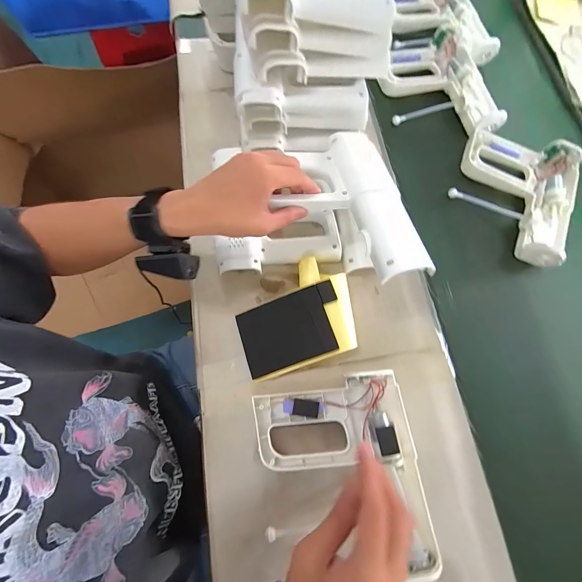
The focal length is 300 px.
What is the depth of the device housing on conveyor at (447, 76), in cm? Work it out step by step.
Edges: (438, 27), (495, 131)
Actual span ≈ 22.0 cm
Span in the image = √((495 − 438)² + (131 − 27)²) = 119 px
Depth = focal length × actual span ÷ span in the image = 300 × 22.0 ÷ 119 = 55.5 cm
